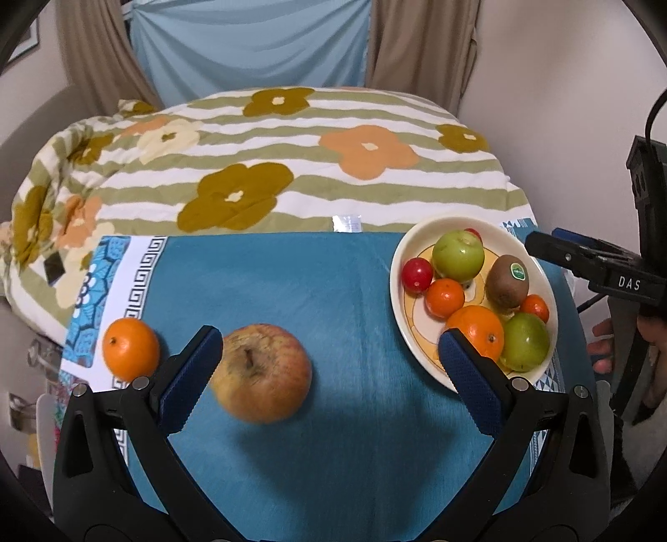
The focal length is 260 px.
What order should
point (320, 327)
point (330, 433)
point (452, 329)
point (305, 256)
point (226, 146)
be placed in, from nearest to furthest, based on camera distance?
point (452, 329) → point (330, 433) → point (320, 327) → point (305, 256) → point (226, 146)

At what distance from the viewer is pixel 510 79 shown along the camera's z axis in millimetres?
684

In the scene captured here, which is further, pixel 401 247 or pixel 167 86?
pixel 167 86

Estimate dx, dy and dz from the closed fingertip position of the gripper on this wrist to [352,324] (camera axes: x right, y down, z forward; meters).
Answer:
(0.019, 0.028, 0.095)

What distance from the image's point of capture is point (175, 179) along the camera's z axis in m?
0.625

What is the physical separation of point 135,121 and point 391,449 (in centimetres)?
139.2

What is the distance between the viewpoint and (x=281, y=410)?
138 mm

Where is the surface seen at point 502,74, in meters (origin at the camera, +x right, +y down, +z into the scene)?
(0.740, -0.781, 0.712)

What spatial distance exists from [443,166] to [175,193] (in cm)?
77.3

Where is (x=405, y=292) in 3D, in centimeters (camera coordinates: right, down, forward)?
(7.0, 3.5, 23.6)

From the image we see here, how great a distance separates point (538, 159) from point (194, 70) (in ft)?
5.558

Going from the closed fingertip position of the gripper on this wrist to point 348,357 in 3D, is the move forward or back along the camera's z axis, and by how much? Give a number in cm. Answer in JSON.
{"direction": "forward", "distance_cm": 7.7}

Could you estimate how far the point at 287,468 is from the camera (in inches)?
5.83

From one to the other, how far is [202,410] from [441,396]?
0.207 m

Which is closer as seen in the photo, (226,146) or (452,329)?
(452,329)

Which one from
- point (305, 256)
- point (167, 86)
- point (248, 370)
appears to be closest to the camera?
point (248, 370)

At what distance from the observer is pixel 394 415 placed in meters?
0.177

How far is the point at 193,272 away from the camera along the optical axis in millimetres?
249

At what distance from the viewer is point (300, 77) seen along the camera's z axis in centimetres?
115.9

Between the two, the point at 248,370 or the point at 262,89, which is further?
the point at 262,89

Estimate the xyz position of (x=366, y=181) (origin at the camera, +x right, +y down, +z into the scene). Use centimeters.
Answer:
(8.8, -18.8, 63.3)

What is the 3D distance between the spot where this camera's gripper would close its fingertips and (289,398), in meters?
0.061

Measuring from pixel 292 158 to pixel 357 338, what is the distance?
22.24 inches

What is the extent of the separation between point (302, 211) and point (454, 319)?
42.3 cm

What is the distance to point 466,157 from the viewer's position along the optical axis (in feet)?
2.321

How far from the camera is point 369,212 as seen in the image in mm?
575

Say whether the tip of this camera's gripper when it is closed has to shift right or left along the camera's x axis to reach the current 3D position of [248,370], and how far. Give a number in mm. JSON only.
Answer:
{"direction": "left", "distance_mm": 51}
